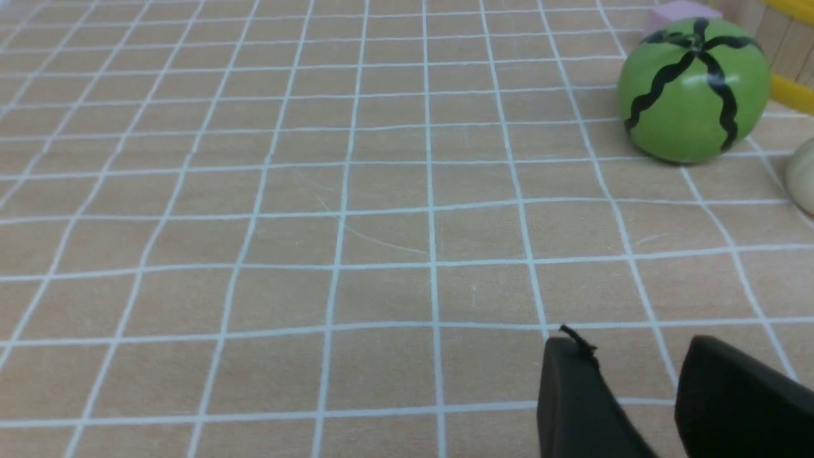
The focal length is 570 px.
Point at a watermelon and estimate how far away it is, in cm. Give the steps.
Location: (694, 88)
Endpoints: (660, 30), (727, 150)
Span in pixels = sqrt((727 - 660)^2 + (150 - 30)^2) = 137 px
Physical span ≈ 7.1 cm
Depth = focal length * physical span / span in pixels = 570 * 7.1 / 137 = 29.5 cm
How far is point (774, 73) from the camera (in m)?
0.368
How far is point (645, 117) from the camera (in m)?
0.305
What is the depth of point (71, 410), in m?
0.232
